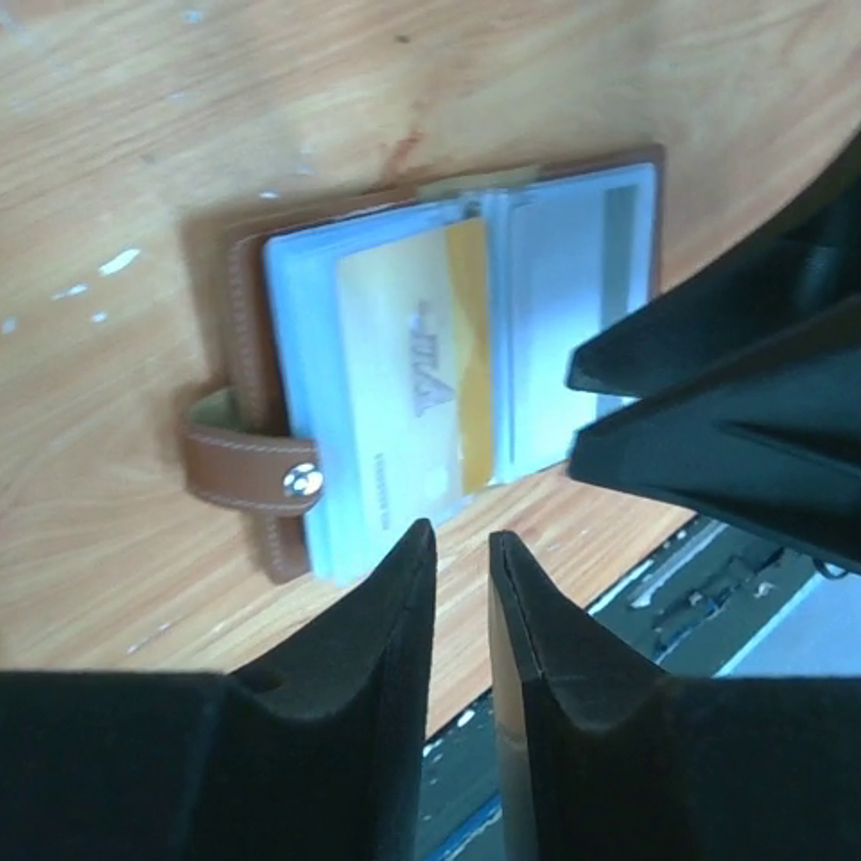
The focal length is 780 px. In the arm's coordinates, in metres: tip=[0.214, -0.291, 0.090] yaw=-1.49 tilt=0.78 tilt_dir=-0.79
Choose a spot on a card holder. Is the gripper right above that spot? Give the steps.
Card holder: at (257, 474)
Where the gripper would land: (307, 425)
Error right in the picture: about -0.016 m
Error up in the picture: about -0.009 m
Picture right, in the arm's axes = (cos(yaw), sin(yaw)) = (cos(-1.49), sin(-1.49)) = (0.081, -0.997)
Picture up, in the arm's axes = (-sin(yaw), cos(yaw)) = (0.997, 0.081)
Move = error right * picture right + error up * picture up = -0.016 * (0.081, -0.997) + (-0.009) * (0.997, 0.081) = (-0.010, 0.015) m
Goal = tip + move = (0.214, -0.291) + (-0.010, 0.015) = (0.204, -0.276) m
Distance to move = sqrt((-0.010)^2 + 0.015^2) = 0.018 m
Lined up (within 0.02 m)? 0.018 < 0.02, so yes
